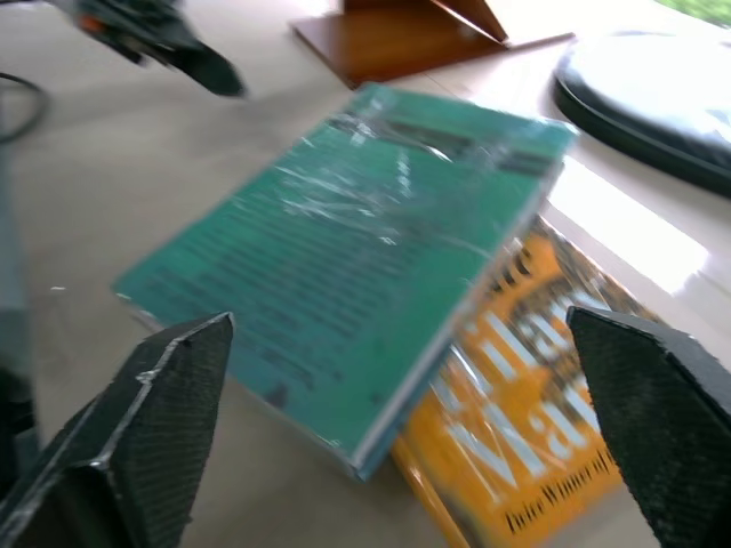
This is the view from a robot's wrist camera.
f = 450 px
The real-world distance between point 471,520 and point 600,275 is approximately 12.9 cm.
Measured point to point, point 713,483 and point 403,365 are 10.6 cm apart.
The segment joining point 384,370 and point 473,505 has a length of 5.5 cm.
Point 713,483 has a depth from the camera of 6.1 cm.
Point 600,275 sits 21.5 cm from the camera.
